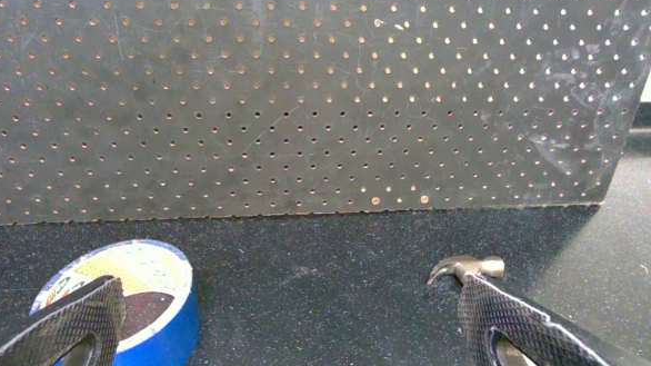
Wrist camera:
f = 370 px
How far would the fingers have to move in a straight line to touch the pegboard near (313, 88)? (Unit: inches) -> 10.1
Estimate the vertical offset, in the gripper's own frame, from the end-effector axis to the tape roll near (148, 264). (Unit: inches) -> down by 4.5
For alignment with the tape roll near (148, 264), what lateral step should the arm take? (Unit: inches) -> left by 4.3
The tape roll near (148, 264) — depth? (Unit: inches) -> 10.5
